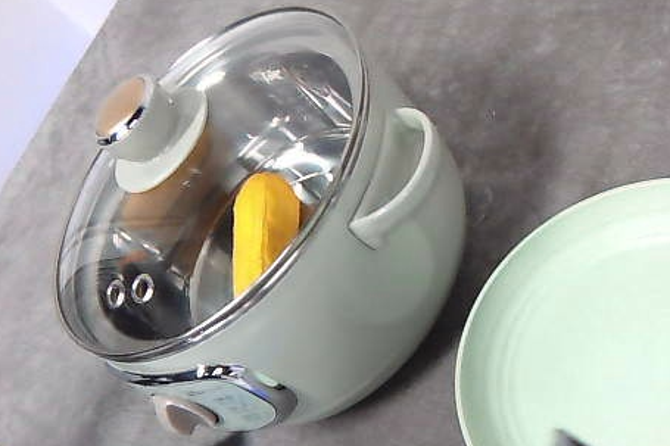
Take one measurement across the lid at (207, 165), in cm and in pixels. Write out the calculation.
Real size ≈ 24.6 cm
Edge pixels: (85, 347), (313, 10)
Size in the image = √((313 − 85)² + (347 − 10)²) = 407 px
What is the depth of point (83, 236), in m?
0.432
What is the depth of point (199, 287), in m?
0.477
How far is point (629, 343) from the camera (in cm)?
35.2
